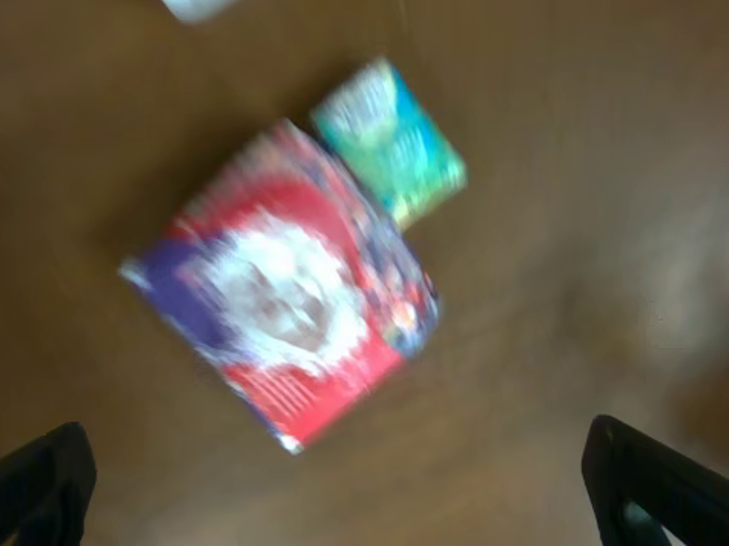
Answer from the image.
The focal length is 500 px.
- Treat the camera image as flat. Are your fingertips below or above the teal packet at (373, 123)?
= below
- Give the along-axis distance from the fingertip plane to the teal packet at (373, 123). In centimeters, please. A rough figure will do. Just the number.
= 20
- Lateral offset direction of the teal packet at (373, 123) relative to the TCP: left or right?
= right
